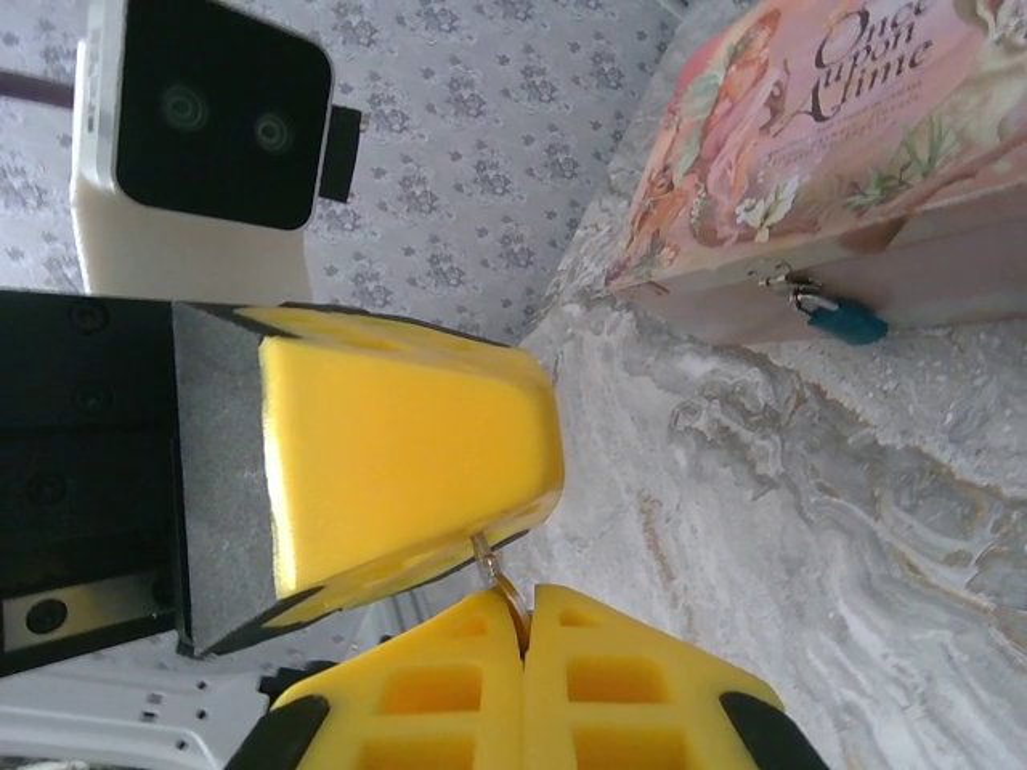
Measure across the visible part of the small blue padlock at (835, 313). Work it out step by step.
Real size: about 4.7 cm
Edge pixels: (792, 294), (884, 336)
Size in the image = sqrt((884 - 792)^2 + (336 - 294)^2) = 101 px
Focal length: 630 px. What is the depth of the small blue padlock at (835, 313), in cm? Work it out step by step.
Depth = focal length * real size / size in the image = 630 * 4.7 / 101 = 29.3 cm
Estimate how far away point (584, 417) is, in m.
0.51
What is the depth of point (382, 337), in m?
0.10
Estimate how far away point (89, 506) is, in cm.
10.9
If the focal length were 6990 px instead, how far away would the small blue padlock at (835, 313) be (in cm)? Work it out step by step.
Depth = focal length * real size / size in the image = 6990 * 4.7 / 101 = 325.3 cm
